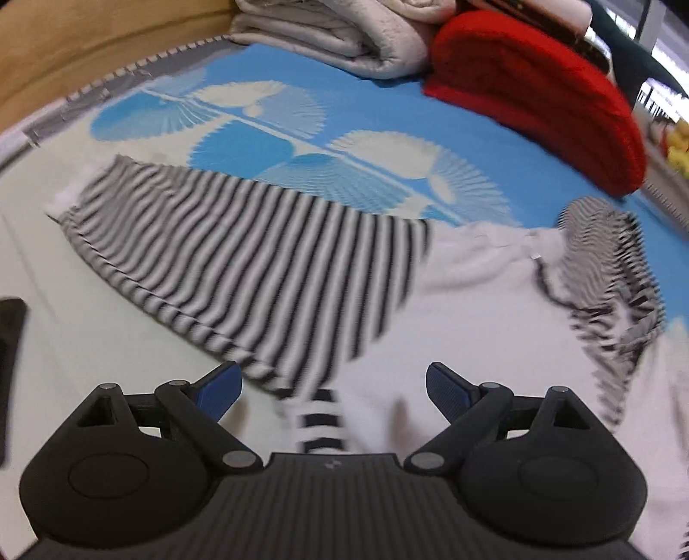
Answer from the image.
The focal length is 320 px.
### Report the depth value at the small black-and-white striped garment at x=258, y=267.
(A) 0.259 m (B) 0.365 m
A

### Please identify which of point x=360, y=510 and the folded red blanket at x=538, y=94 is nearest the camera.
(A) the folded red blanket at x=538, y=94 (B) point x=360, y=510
B

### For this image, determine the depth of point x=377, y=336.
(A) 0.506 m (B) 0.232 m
B

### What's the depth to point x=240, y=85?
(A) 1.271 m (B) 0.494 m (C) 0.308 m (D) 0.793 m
B

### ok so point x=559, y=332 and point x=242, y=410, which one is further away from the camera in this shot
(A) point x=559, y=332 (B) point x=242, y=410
A

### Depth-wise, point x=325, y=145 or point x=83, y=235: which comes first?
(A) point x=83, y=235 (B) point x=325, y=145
A

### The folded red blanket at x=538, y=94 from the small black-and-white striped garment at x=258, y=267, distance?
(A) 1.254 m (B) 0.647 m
B

